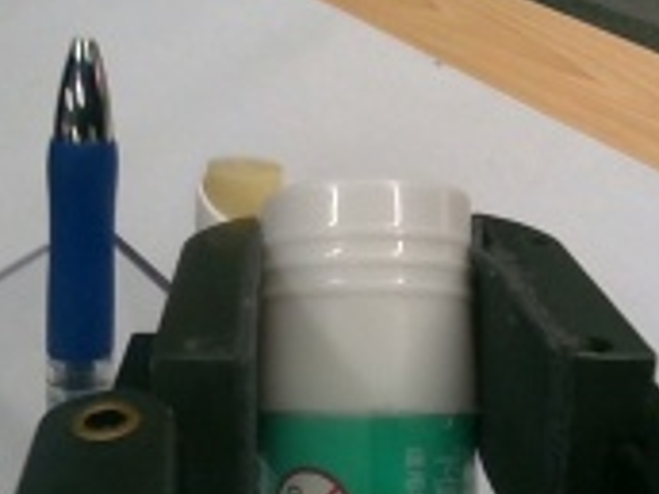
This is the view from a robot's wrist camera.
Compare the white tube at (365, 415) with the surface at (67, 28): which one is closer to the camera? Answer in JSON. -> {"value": "white tube at (365, 415)"}
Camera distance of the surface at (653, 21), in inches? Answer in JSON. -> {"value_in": 63.2}
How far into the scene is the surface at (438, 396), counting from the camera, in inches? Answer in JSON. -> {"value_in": 3.5}
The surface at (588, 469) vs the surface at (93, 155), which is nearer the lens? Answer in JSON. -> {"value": "surface at (588, 469)"}
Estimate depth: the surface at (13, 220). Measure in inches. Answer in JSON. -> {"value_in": 11.6}
